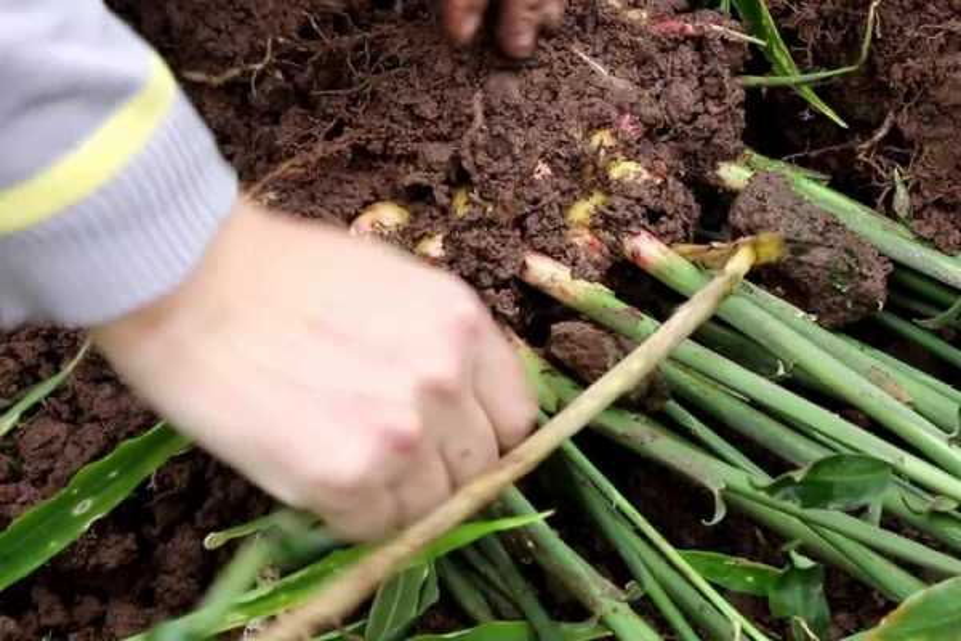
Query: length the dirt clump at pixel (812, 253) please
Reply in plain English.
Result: I'd put the dirt clump at pixel (812, 253) at 0.045 meters.
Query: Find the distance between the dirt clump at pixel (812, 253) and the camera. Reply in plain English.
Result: That's 0.531 meters.
